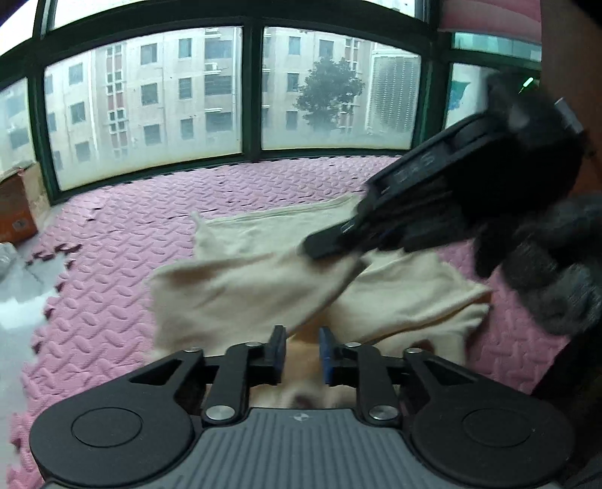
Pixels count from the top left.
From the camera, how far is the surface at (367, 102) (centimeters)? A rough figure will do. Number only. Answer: 77
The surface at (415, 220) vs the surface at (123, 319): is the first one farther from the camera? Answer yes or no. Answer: No.
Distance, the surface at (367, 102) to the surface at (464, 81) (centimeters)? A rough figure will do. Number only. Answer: 54
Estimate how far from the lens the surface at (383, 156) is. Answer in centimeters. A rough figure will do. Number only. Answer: 83
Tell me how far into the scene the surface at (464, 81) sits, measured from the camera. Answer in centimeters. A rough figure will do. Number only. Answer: 84
